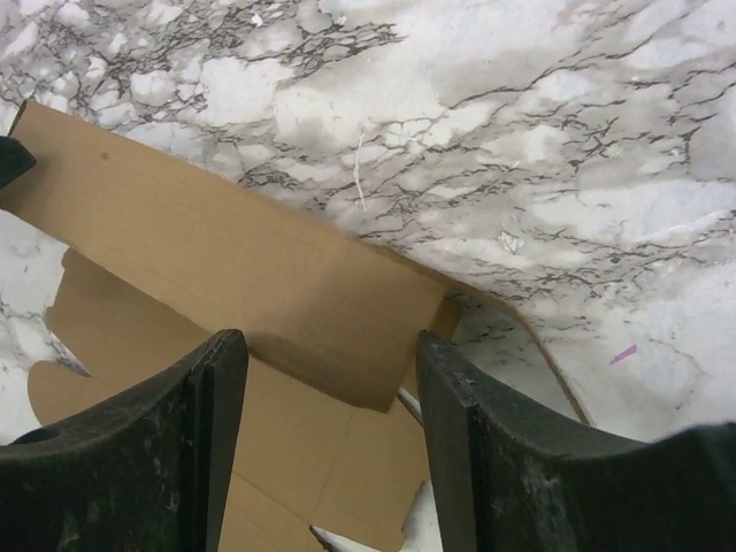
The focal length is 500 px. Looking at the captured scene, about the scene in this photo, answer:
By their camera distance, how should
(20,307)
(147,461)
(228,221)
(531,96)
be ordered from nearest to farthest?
(147,461) → (228,221) → (531,96) → (20,307)

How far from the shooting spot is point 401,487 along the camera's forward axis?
23.4 centimetres

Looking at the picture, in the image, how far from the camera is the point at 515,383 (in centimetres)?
22.2

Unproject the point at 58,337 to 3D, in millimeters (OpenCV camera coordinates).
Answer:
(-214, 42, 333)

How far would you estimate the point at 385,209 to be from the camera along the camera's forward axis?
0.816 feet

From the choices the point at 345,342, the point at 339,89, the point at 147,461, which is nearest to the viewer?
the point at 147,461

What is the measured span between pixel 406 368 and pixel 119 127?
0.28 meters

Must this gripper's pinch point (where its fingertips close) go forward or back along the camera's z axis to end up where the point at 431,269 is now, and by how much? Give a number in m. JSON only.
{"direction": "forward", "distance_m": 0.089}

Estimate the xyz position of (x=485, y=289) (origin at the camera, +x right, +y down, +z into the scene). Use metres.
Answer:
(0.053, 0.006, 0.229)

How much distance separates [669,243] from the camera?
0.668ft

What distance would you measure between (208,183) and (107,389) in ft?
0.65

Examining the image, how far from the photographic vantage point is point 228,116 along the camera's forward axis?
11.32 inches

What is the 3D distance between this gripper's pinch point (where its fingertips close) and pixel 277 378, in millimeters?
126

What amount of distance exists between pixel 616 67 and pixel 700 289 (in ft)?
0.32

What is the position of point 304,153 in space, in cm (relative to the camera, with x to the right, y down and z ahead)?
(-3.4, -6.6, 26.7)

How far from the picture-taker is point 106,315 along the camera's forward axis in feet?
1.02

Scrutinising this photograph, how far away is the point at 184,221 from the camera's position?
174 mm

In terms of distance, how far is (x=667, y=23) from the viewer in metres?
0.21

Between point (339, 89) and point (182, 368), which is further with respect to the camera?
point (339, 89)

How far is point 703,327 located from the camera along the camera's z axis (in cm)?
19.8

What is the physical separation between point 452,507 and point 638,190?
16.7cm

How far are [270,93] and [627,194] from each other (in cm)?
18.8

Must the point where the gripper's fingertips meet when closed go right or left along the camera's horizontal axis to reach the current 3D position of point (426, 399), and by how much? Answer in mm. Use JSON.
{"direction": "right", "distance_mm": 27}

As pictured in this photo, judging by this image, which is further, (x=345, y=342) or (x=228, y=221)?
(x=228, y=221)

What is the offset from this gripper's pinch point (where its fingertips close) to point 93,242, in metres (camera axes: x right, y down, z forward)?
(-0.093, -0.033, 0.037)

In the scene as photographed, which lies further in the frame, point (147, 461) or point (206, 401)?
point (206, 401)

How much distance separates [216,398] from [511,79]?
19.4cm
